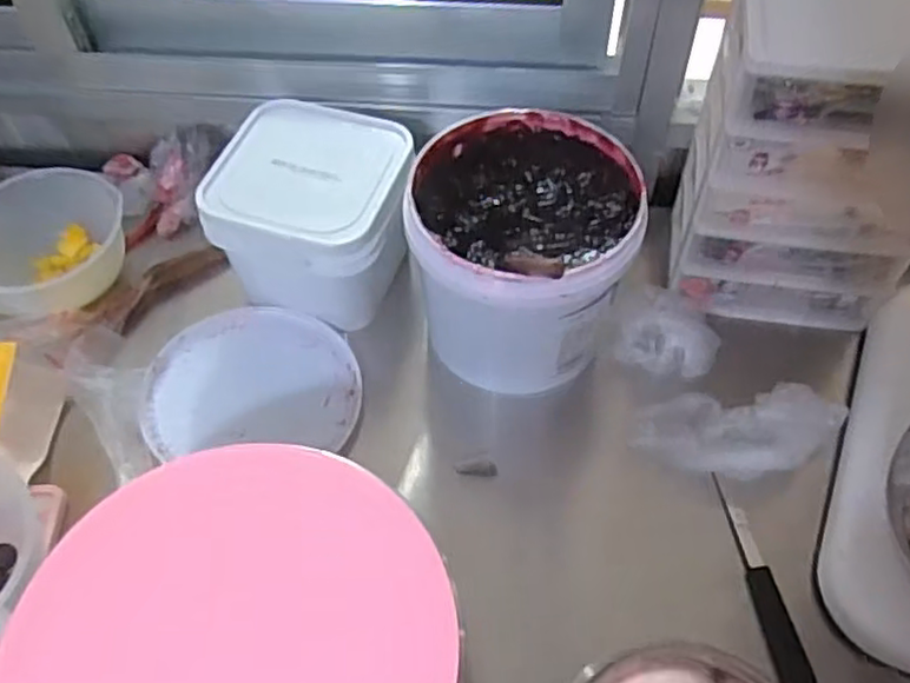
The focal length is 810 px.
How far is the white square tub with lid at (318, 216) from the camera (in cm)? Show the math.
Opposite edges: (303, 101), (305, 313)
Actual span ≈ 20.8 cm
Span in pixels = √((305 − 303)² + (313 − 101)²) = 212 px
Distance from the camera = focal length × actual span ÷ span in pixels = 810 × 20.8 ÷ 212 = 79.5 cm
